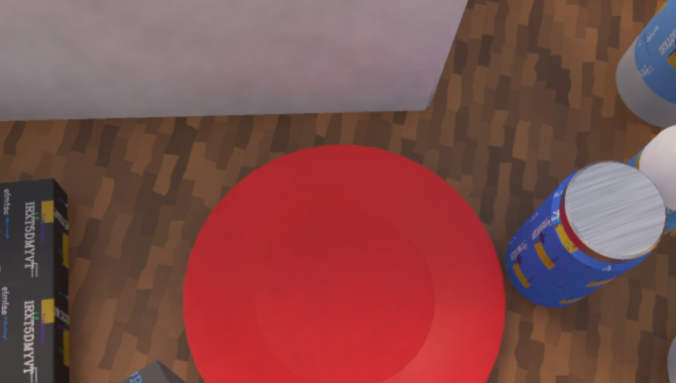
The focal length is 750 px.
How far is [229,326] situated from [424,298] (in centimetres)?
15.2

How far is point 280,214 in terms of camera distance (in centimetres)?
59.9

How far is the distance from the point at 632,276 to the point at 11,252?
0.48 meters

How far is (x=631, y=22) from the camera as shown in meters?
0.69

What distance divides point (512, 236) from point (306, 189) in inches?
6.72

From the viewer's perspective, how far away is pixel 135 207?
603 mm

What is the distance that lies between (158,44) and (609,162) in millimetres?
316

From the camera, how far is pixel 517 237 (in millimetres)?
570

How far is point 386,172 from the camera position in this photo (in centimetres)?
61.0

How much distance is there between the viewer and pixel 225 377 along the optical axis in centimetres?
54.6

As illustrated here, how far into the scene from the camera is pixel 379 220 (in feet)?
1.99

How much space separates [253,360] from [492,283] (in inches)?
7.55

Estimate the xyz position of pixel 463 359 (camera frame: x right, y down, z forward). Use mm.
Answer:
(94, 126, 561)

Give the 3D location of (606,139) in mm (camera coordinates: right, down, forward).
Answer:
(233, -45, 646)

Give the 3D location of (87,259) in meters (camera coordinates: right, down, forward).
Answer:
(-0.194, 0.053, 0.586)

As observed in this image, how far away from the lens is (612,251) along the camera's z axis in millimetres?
461

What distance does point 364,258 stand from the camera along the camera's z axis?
59.4 cm
